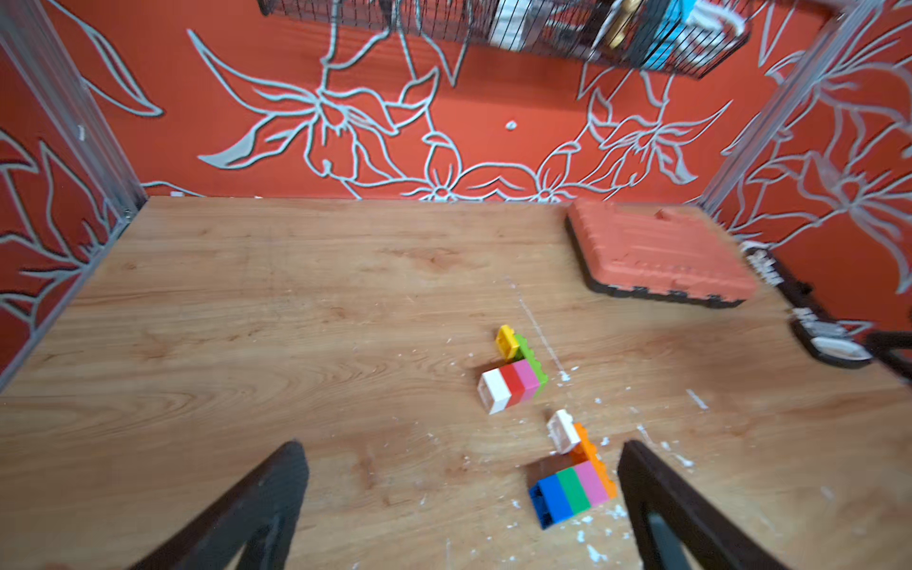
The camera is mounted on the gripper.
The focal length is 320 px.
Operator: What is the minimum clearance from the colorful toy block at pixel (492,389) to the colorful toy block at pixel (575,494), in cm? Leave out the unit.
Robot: 7.3
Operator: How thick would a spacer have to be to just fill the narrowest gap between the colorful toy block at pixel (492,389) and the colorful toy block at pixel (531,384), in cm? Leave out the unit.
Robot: 1.9
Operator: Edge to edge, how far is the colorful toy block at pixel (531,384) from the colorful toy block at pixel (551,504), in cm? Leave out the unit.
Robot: 7.6
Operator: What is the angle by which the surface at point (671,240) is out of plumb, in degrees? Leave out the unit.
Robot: 88
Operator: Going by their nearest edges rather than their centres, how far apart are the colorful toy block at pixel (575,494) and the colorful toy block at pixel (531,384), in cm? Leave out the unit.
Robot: 7.3
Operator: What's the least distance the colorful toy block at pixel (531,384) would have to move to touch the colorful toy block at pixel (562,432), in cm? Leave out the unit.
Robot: 2.6
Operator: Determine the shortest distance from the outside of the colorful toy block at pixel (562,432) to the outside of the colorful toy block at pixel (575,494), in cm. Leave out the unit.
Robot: 2.3
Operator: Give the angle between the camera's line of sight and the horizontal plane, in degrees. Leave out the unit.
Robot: 45
